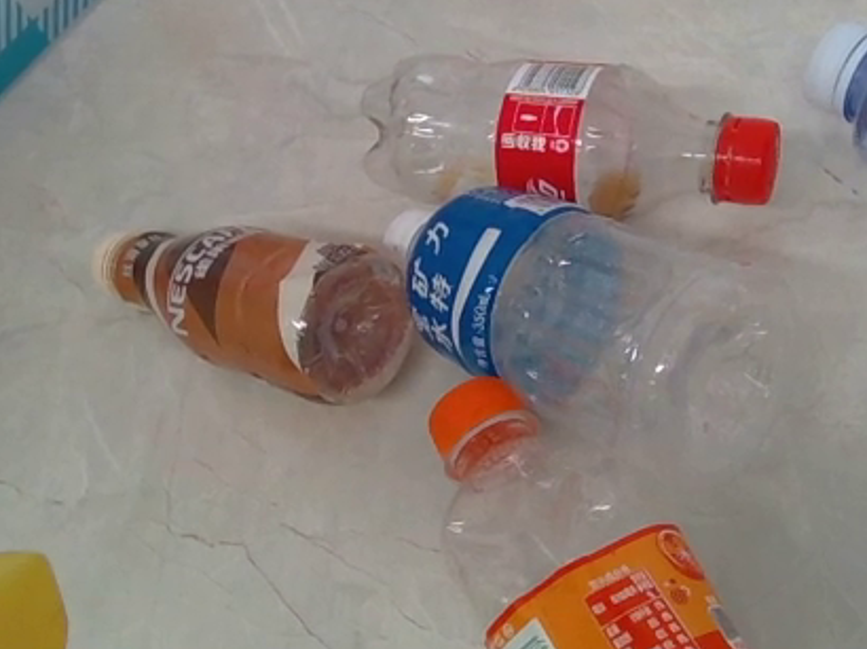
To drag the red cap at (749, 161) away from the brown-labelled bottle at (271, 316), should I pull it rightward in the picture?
yes
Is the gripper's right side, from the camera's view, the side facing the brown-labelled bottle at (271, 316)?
no
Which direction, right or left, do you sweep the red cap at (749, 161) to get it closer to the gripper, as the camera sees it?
left
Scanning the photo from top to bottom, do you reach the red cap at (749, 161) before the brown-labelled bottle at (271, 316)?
yes
